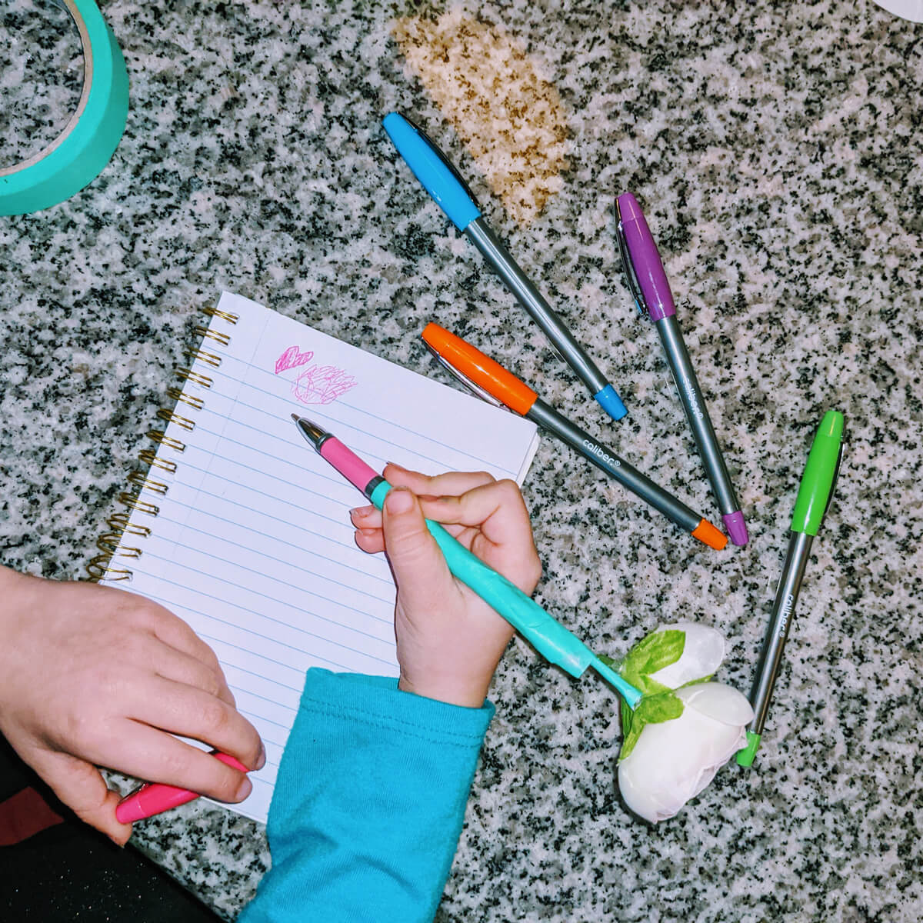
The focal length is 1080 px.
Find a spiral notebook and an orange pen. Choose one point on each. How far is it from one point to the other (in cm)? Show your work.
Spiral notebook: pixel (285, 507), depth ≈ 43.2 cm
Orange pen: pixel (558, 426), depth ≈ 43.4 cm
Gap in the image plane ≈ 11.4 cm
Depth gap = 43.4 - 43.2 = 0.2 cm
Distance = √(gap in the image plane² + depth gap²) = √(11.4² + 0.2²) = 11.4 cm
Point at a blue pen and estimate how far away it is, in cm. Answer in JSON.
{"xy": [494, 251], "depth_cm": 43.7}
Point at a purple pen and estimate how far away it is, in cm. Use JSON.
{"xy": [677, 352], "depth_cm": 44.0}
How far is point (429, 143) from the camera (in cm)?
43.4
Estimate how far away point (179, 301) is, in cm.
44.0
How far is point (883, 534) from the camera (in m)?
0.45
